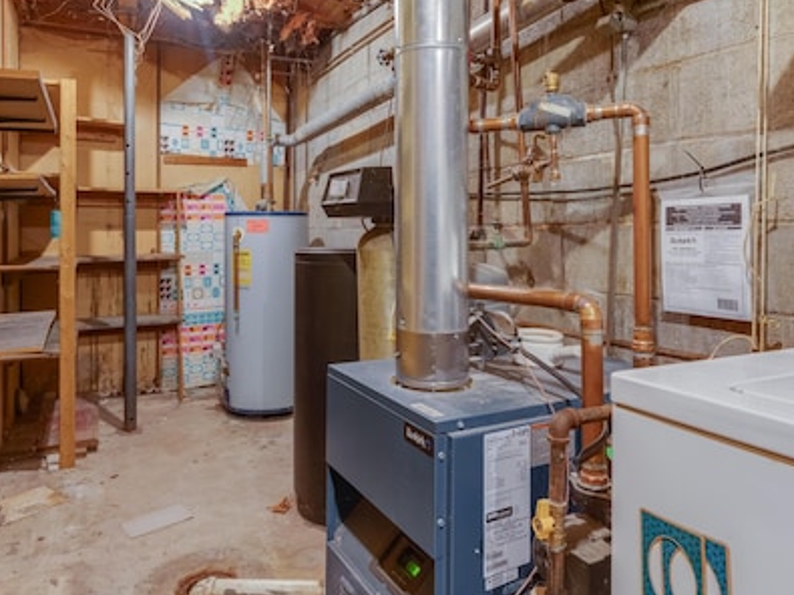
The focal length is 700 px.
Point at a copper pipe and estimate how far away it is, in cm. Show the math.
Pixel: (640, 224)
Edges: (628, 105), (650, 364)
Size in the image = √((650 − 628)² + (364 − 105)²) = 260 px
Physical size ≈ 71.5 cm
Depth = focal length × physical size / size in the image = 700 × 71.5 / 260 = 192.5 cm
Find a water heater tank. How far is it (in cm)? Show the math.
Pixel: (260, 310)
Edges: (258, 413), (264, 212)
Size in the image = √((264 − 258)² + (413 − 212)²) = 201 px
Physical size ≈ 118.6 cm
Depth = focal length × physical size / size in the image = 700 × 118.6 / 201 = 413.0 cm
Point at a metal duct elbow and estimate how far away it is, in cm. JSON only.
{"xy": [447, 61], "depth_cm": 175.7}
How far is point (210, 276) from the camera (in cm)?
487.1
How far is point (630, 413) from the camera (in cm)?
125.1
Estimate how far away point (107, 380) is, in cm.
462.6
